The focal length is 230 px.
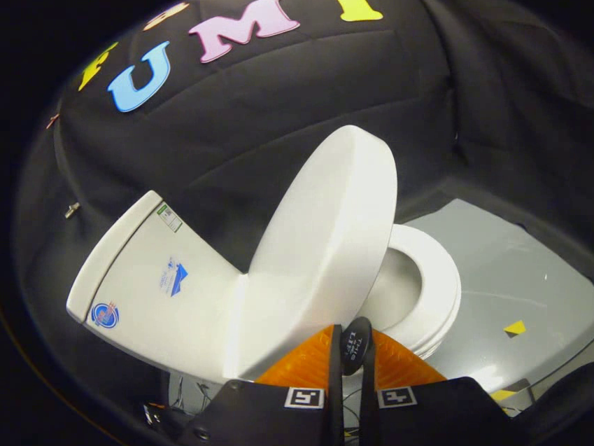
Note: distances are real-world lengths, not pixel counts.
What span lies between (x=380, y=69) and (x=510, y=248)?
31.81 inches

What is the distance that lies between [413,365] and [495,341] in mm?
542

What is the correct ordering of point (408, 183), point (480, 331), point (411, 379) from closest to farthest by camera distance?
point (411, 379) < point (480, 331) < point (408, 183)

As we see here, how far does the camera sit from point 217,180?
79.0 centimetres

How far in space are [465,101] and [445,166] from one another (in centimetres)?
34.3

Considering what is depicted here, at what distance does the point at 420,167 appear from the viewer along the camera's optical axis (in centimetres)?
79.2

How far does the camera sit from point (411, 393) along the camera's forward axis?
0.172 feet

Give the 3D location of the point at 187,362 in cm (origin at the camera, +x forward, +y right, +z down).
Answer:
(28.4, -20.4, 25.3)

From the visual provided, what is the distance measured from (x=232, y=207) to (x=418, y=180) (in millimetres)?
744

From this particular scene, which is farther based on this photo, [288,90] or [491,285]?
[288,90]

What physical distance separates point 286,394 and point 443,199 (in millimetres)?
1007

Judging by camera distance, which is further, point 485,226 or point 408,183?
point 408,183

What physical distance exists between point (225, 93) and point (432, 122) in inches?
29.42

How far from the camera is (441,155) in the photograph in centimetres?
76.2

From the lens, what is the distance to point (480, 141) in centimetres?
62.6

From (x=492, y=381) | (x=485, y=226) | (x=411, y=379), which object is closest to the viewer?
(x=411, y=379)

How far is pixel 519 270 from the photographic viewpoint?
417mm

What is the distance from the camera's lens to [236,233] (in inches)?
36.25

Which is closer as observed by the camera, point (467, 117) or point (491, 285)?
point (491, 285)

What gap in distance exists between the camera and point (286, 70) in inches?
22.77

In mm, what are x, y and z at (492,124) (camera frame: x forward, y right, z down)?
(526, 660, -434)

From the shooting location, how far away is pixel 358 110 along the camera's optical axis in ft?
2.16

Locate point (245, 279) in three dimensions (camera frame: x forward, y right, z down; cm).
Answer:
(48.4, -11.8, 13.7)
